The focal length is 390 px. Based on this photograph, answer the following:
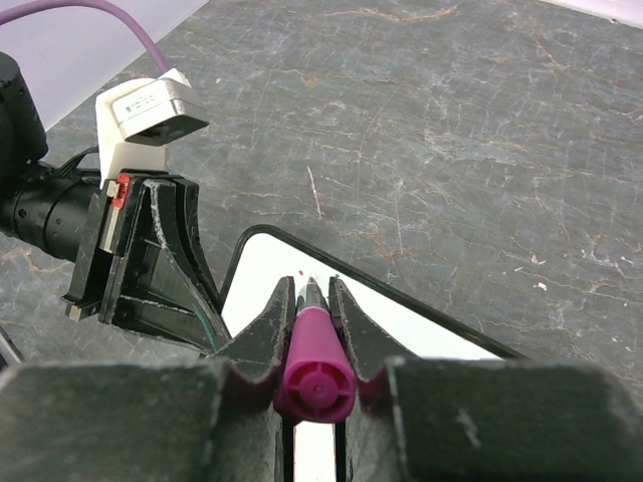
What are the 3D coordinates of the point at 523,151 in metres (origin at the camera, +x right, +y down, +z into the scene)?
(0.209, -0.093, 0.399)

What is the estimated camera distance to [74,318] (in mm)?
239

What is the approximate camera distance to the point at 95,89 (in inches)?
22.55

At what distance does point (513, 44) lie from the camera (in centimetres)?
46.7

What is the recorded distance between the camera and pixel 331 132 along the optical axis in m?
0.450

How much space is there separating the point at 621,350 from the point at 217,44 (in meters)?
0.588

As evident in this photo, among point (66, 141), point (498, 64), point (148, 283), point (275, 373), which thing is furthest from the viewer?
point (66, 141)

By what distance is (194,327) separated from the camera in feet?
0.852

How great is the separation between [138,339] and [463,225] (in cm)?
32.8

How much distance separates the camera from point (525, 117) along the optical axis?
0.417 m

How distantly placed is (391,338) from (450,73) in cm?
45.4

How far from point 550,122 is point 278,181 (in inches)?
11.59

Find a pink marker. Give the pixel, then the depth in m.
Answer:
(313, 377), 0.073 m

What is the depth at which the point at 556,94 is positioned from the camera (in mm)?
425

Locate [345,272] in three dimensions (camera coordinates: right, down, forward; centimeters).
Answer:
(1.4, 1.7, 22.2)

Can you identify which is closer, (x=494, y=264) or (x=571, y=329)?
(x=571, y=329)

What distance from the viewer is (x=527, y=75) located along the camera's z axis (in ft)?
1.450

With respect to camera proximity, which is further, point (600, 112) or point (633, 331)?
point (600, 112)
